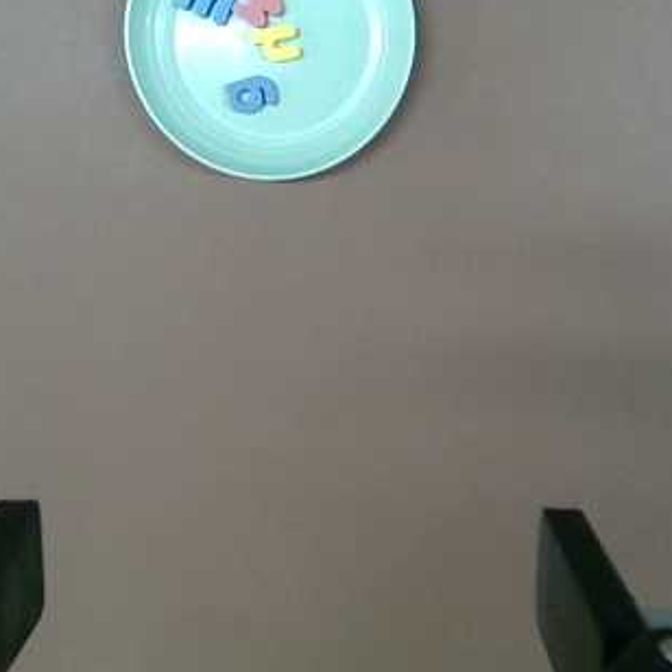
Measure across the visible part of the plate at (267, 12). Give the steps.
Real size ≈ 19.8 cm
Edge pixels: (125, 32), (413, 32)
Apparent size = 413 − 125 = 288 px
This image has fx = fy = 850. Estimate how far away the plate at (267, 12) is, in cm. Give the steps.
Distance from the camera = focal length × real size / apparent size = 850 × 19.8 / 288 = 58.4 cm
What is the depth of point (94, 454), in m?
0.645
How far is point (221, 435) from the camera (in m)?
0.644
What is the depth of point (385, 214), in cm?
62.2
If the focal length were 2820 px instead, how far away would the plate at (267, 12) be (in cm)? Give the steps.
Distance from the camera = focal length × real size / apparent size = 2820 × 19.8 / 288 = 193.9 cm
